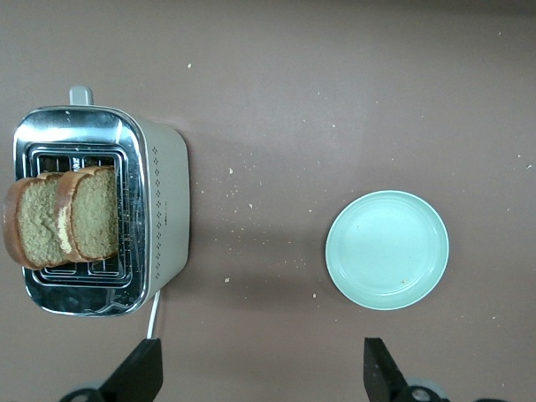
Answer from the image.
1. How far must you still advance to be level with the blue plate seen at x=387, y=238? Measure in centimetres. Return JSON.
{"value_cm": 40.6}
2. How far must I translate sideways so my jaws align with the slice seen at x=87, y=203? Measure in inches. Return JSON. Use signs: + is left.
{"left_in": 8.0}
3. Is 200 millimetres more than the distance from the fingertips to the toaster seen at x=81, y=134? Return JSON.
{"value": false}
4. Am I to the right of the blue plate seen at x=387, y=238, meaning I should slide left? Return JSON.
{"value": false}
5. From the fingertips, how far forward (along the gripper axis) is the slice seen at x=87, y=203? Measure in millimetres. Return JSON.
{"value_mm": 205}
